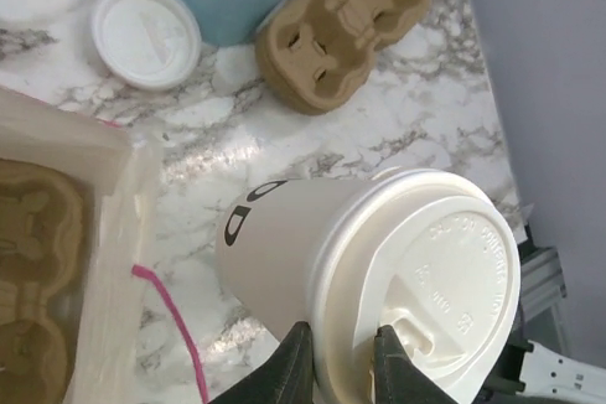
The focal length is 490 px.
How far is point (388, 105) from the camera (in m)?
0.64
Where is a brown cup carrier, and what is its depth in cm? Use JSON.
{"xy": [319, 43], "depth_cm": 52.8}
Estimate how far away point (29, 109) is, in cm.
21.6
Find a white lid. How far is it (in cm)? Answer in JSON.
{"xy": [145, 31], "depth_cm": 45.0}
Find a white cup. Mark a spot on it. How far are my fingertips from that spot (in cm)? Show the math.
Where the fingertips would meet: pixel (346, 333), depth ≈ 14.9 cm
White cup: pixel (409, 250), depth ≈ 14.2 cm
Forward = object depth − fingertip depth = 14.2 − 14.9 = -0.7 cm
Right of the fingertips ≈ 1.9 cm
Down from the fingertips ≈ -2.5 cm
Straight-line distance = √(forward² + right² + down²) = √((-0.7)² + 1.9² + (-2.5)²) = 3.2 cm
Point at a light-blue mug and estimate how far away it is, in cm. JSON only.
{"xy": [231, 0], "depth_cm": 42.9}
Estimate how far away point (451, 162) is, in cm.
70.1
